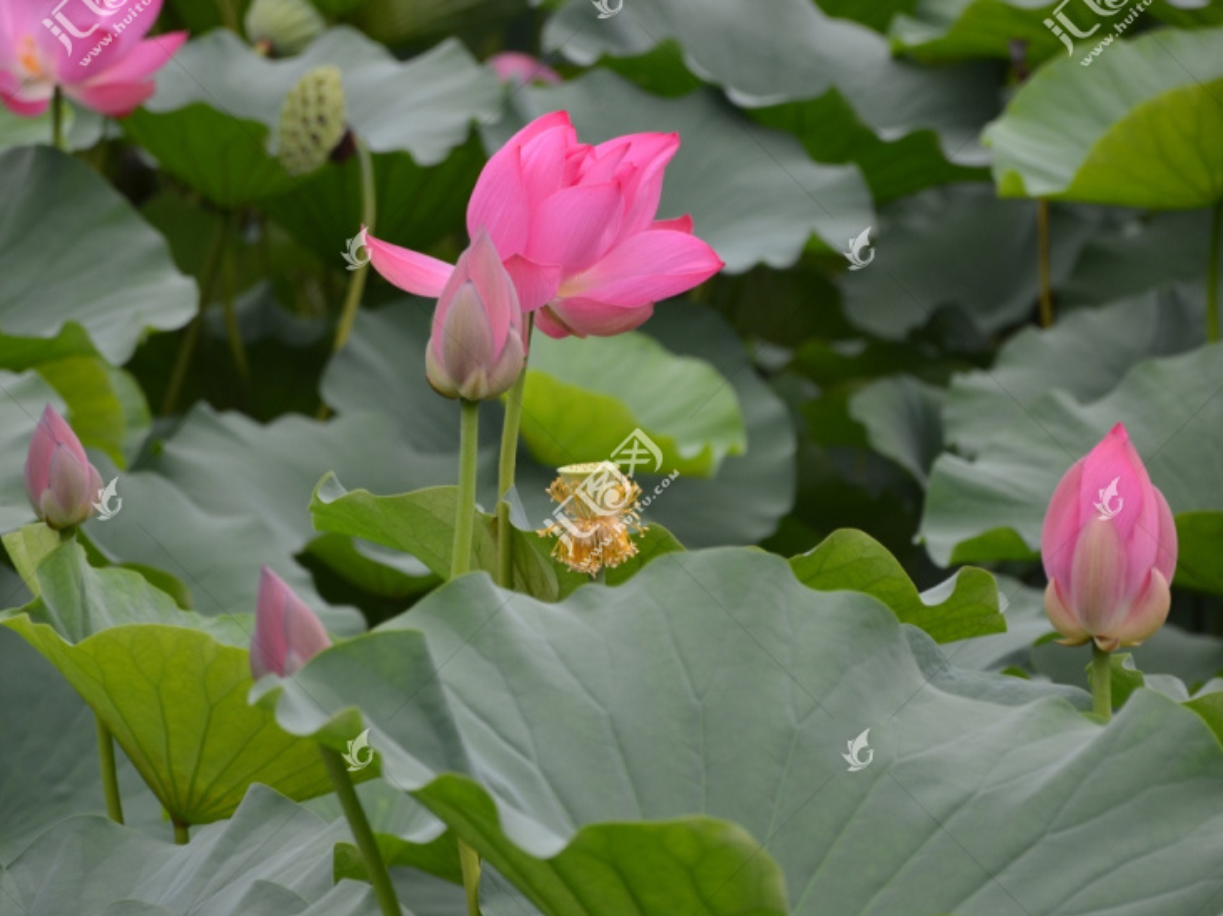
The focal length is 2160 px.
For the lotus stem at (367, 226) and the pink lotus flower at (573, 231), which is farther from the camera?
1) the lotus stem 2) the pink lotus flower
1) the lotus stem
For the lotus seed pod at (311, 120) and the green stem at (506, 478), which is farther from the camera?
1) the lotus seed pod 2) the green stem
1) the lotus seed pod
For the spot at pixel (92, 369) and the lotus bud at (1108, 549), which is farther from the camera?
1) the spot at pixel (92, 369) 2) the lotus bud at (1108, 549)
1) the spot at pixel (92, 369)
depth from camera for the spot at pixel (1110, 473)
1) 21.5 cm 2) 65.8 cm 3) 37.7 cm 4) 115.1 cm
4) 115.1 cm
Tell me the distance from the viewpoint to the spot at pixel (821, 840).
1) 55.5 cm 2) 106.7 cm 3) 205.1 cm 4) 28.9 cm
2) 106.7 cm
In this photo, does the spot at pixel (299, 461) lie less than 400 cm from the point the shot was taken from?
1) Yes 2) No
1) Yes
